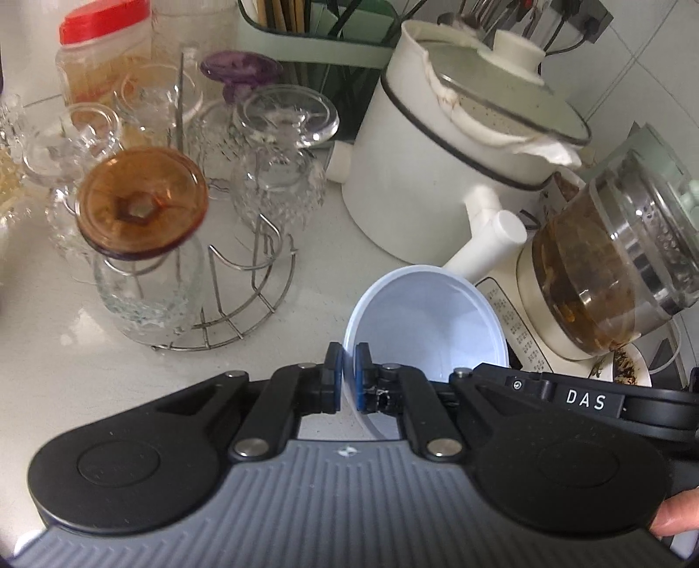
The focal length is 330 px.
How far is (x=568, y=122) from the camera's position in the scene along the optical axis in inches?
7.05

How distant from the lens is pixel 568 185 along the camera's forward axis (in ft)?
1.36

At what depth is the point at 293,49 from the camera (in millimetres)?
225

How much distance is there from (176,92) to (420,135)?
0.16 m

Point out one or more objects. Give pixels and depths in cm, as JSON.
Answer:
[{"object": "pale blue plastic bowl", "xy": [430, 323], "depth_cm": 21.4}, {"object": "white lidded pot", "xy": [454, 161], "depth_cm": 20.1}]

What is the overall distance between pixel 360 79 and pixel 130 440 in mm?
333

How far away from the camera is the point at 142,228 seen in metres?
0.10

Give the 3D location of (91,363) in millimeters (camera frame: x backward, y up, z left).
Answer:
(-179, -64, 189)

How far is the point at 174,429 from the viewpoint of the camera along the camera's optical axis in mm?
59

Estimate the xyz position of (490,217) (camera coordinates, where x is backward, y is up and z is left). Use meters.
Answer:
(-0.192, 0.037, -0.089)

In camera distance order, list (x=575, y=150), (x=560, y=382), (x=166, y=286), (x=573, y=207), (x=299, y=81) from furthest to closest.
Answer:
(x=299, y=81)
(x=573, y=207)
(x=575, y=150)
(x=166, y=286)
(x=560, y=382)

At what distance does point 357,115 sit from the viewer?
12.47 inches

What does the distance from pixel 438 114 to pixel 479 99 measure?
0.03m

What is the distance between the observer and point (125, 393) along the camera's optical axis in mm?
180

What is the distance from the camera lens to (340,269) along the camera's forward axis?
0.29m

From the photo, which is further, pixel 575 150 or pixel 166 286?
pixel 575 150

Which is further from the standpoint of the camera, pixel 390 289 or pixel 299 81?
pixel 299 81

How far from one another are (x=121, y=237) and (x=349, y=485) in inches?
4.40
